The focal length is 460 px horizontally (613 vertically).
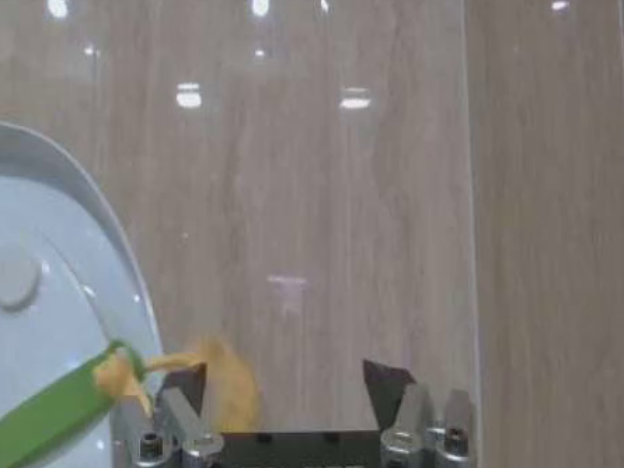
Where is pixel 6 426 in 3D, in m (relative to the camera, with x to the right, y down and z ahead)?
(-0.167, 0.079, 0.229)

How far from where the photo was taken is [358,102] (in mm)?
611

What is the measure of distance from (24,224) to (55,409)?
0.103 m

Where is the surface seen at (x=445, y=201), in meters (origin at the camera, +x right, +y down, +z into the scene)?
(0.173, -0.033, 0.608)

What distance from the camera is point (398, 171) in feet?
1.987

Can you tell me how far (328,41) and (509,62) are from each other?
226mm

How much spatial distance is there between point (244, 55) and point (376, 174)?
212mm

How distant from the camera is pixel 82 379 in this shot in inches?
9.37

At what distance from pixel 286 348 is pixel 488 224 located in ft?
0.876

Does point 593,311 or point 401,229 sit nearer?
point 593,311

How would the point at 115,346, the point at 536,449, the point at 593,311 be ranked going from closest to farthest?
the point at 115,346, the point at 593,311, the point at 536,449

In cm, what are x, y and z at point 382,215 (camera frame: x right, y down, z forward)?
(9.0, -1.9, 59.6)

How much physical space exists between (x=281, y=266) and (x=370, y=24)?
0.279 m

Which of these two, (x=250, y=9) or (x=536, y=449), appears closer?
(x=536, y=449)

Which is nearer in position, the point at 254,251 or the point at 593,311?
the point at 593,311

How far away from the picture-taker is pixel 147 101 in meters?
0.576

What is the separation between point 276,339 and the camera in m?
0.560

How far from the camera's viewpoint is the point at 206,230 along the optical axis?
1.858ft

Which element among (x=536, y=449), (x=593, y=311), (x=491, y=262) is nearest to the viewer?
(x=593, y=311)

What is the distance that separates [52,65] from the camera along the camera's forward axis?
1.858ft

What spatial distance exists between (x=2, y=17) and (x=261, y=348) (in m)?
0.478

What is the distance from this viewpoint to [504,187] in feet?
1.716

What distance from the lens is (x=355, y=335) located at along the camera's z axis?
57.3 centimetres
